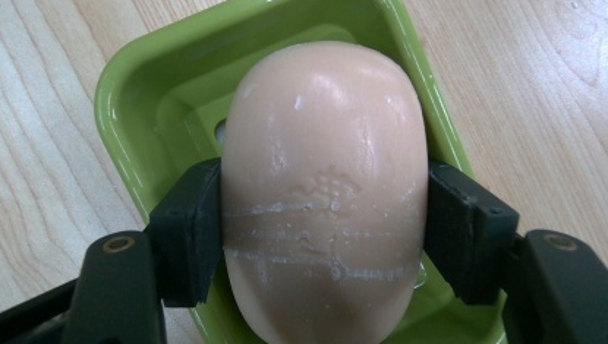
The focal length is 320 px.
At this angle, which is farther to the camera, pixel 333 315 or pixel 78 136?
pixel 78 136

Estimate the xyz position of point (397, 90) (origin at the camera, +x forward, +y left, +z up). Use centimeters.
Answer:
(7.8, -2.3, 2.0)

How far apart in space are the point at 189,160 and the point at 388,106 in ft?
0.213

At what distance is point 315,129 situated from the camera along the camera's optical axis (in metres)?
0.075

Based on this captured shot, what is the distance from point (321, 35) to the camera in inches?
4.27

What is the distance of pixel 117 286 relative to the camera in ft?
0.183

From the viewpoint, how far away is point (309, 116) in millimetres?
75

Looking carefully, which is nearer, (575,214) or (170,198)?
(170,198)

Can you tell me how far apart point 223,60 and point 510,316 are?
0.340 feet

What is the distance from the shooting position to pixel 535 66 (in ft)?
0.430

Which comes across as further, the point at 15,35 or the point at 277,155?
the point at 15,35

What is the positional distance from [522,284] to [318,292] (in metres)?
0.045

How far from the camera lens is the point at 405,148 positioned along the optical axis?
79 mm

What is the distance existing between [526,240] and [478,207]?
0.037 ft

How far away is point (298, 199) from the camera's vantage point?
3.05 inches

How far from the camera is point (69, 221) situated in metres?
0.117

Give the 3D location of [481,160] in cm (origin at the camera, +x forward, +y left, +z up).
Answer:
(13.1, -7.3, 0.5)

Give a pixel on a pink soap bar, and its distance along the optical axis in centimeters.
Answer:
(324, 186), 7.6 centimeters
